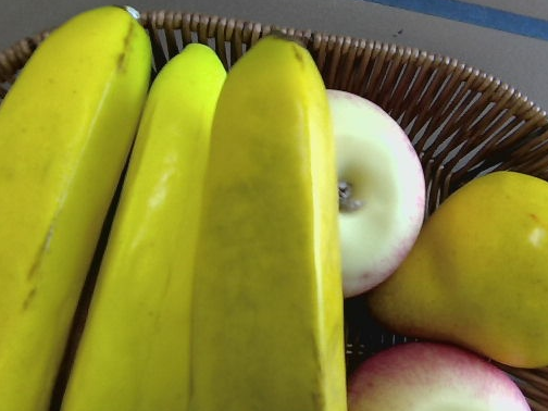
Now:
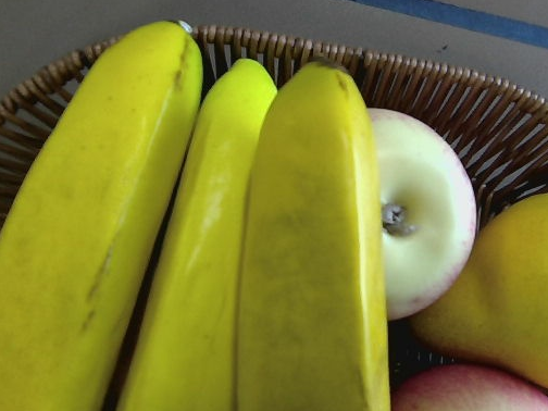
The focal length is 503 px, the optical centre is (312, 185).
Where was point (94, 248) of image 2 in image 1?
[34, 228]
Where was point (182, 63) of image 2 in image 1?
[125, 46]
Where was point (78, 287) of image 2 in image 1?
[19, 267]
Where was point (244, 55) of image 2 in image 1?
[194, 40]
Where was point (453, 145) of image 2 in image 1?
[409, 127]
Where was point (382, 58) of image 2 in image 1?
[331, 40]
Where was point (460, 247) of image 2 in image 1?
[407, 221]
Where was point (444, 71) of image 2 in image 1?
[392, 51]
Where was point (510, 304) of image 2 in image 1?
[460, 278]
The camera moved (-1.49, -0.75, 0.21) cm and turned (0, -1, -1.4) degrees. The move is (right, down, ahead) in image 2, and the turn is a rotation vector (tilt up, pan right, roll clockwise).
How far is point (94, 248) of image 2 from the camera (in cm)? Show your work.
Same point in image 1: (34, 228)
Lens distortion: small
Corrected for the turn = (34, 228) rotated by (0, 1, 1.4) degrees = (44, 221)
Parallax in x = 44 − 94 = -50 px
Pixels from centre = 44 − 312 = -268 px
Depth = (focal length × move right − pixels from centre × move ahead) / parallax = (503 × (-1.49) − (-268) × 0.21) / (-50) = (-749.47 − (-56.28)) / (-50) = -693.19 / (-50) = 13.9 cm
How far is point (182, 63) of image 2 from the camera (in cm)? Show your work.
Same point in image 1: (125, 46)
Lens distortion: small
Corrected for the turn = (125, 46) rotated by (0, 1, 1.4) degrees = (138, 42)
Parallax in x = 138 − 182 = -44 px
Pixels from centre = 138 − 312 = -174 px
Depth = (focal length × move right − pixels from centre × move ahead) / parallax = (503 × (-1.49) − (-174) × 0.21) / (-44) = (-749.47 − (-36.54)) / (-44) = -712.93 / (-44) = 16.2 cm
